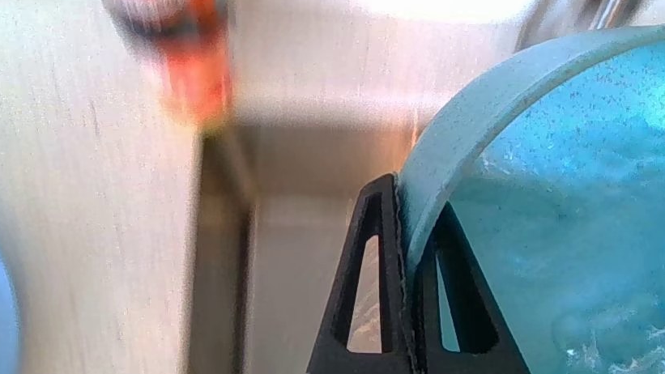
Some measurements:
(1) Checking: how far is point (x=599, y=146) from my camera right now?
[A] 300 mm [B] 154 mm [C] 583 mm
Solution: [B] 154 mm
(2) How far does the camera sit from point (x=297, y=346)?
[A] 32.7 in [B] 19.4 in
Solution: [B] 19.4 in
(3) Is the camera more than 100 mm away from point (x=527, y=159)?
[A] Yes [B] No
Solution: [A] Yes
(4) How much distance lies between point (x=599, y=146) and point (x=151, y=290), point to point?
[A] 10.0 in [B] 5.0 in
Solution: [A] 10.0 in
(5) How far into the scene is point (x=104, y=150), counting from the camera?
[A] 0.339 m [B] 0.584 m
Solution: [A] 0.339 m
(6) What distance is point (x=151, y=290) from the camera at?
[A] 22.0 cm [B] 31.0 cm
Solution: [B] 31.0 cm
